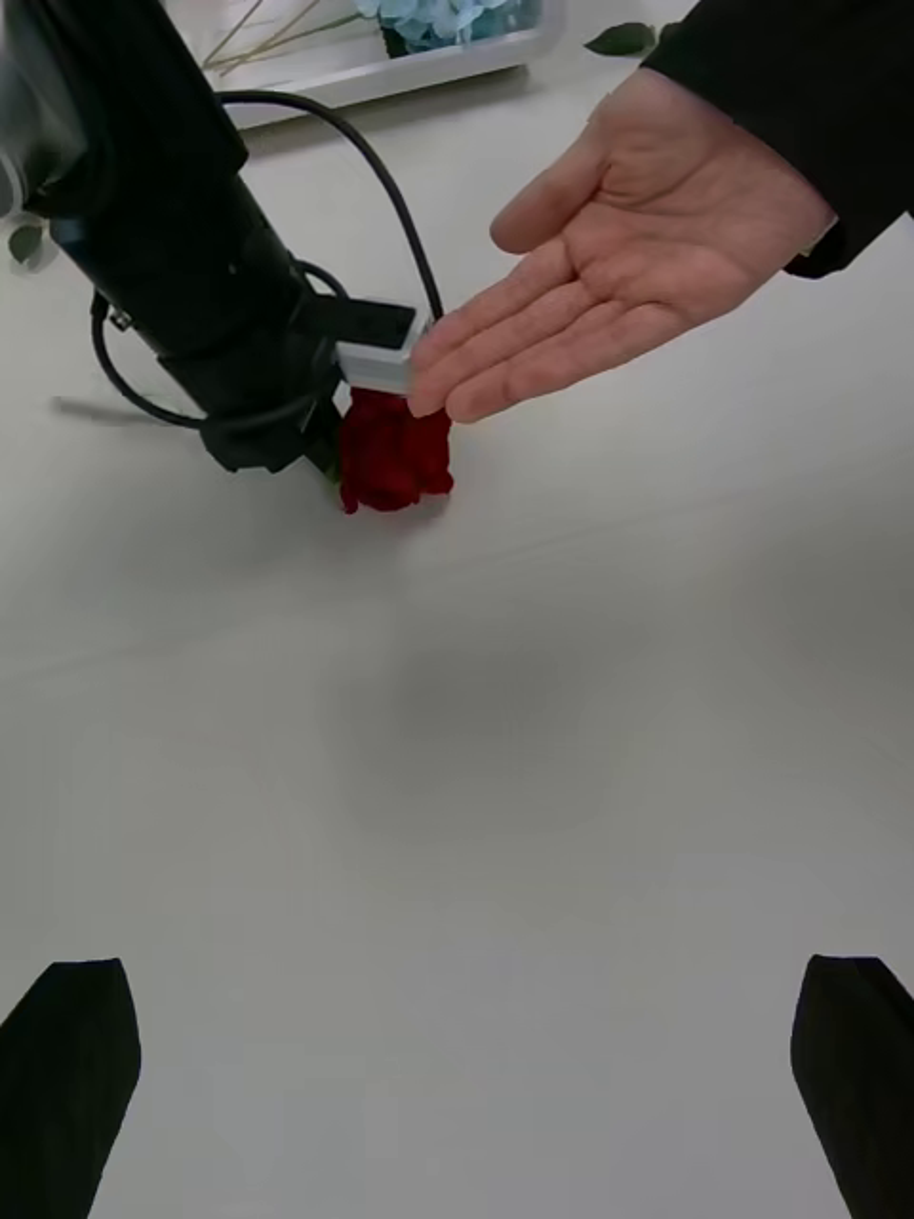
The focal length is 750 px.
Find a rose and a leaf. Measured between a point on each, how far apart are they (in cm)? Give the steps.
Rose: at (381, 454), depth ≈ 44.0 cm
Leaf: at (629, 35), depth ≈ 64.6 cm
Difference across the image ≈ 45.6 cm
Depth difference = 64.6 - 44.0 = 20.6 cm
Straight-line distance = √(difference across the image² + depth difference²) = √(45.6² + 20.6²) = 50.0 cm
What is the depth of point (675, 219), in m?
0.272
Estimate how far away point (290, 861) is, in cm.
38.7
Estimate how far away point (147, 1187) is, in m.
0.334
